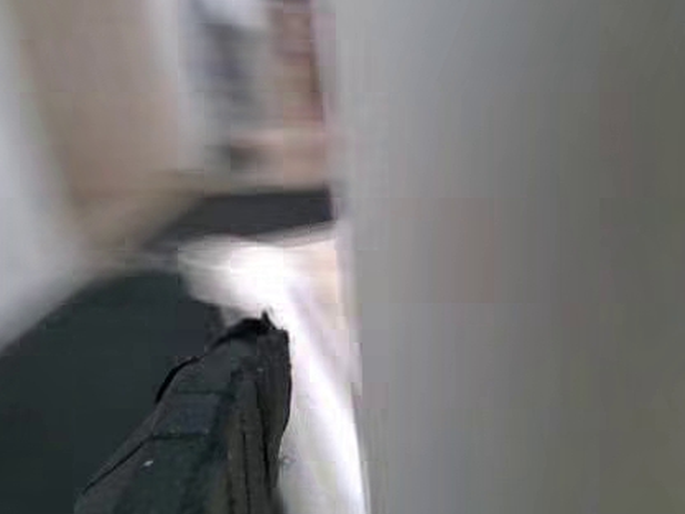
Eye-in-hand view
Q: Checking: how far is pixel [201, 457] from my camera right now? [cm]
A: Approximately 6.7 cm.
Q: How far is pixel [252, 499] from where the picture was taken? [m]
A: Approximately 0.076 m.
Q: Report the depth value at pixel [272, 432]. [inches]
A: Approximately 3.4 in.
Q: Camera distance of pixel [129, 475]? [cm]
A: Approximately 6.8 cm.
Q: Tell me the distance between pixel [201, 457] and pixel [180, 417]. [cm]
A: Approximately 0.8 cm.
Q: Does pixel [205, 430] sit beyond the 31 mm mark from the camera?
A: Yes.
